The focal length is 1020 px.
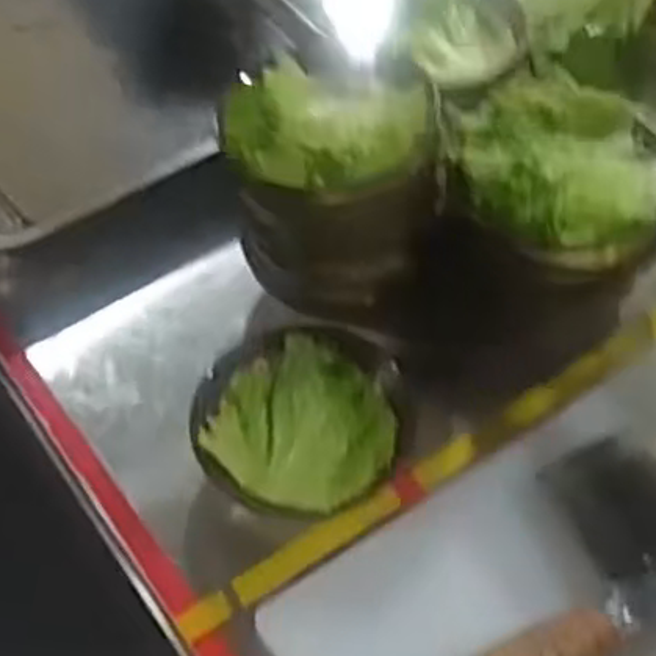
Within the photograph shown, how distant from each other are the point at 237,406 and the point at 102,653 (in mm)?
1054

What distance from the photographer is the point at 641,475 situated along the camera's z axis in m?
0.66

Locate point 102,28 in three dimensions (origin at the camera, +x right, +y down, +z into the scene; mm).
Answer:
(-208, -278, 975)

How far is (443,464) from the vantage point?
0.68 meters

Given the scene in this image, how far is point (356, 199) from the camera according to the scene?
2.116 ft

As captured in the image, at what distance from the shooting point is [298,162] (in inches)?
24.52

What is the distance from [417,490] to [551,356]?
0.22 metres

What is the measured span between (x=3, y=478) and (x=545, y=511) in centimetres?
114.0

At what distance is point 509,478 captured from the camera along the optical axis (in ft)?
2.10

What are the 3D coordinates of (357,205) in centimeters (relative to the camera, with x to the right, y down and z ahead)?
(1.9, -7.8, 65.1)

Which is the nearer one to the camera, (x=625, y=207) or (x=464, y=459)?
(x=625, y=207)

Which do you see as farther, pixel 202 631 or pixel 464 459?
pixel 464 459

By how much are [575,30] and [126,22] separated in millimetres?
414

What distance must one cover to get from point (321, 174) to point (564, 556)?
0.914ft

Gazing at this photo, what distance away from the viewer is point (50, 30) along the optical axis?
971mm

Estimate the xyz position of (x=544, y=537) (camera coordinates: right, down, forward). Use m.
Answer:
(0.134, 0.130, 0.622)

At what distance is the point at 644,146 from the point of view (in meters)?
0.66

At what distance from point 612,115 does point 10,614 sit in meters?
1.24

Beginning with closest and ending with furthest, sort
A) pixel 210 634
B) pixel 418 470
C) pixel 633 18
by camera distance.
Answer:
pixel 210 634 < pixel 418 470 < pixel 633 18

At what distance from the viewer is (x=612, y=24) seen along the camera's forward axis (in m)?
0.85

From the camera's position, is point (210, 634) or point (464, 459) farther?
point (464, 459)

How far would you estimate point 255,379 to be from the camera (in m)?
0.68

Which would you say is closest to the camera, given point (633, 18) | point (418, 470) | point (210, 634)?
point (210, 634)
